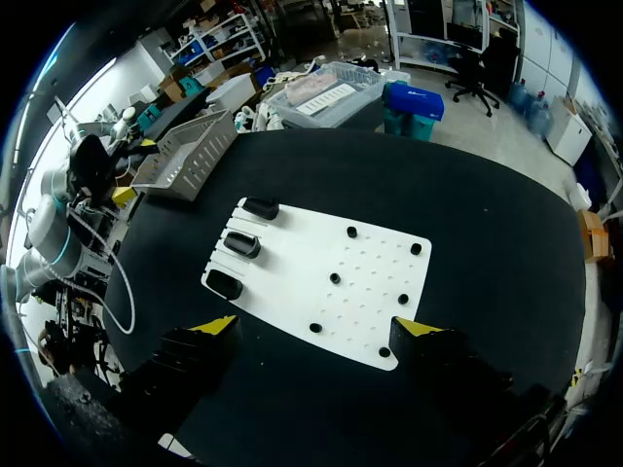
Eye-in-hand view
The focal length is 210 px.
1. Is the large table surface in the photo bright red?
No, the table surface is black.
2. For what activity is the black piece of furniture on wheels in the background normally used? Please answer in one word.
Sitting
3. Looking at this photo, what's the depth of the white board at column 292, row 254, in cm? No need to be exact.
26
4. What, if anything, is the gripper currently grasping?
Nothing
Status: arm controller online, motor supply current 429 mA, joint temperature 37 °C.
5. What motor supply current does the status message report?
429 mA
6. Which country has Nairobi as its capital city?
Nairobi is the capital city of Kenya.
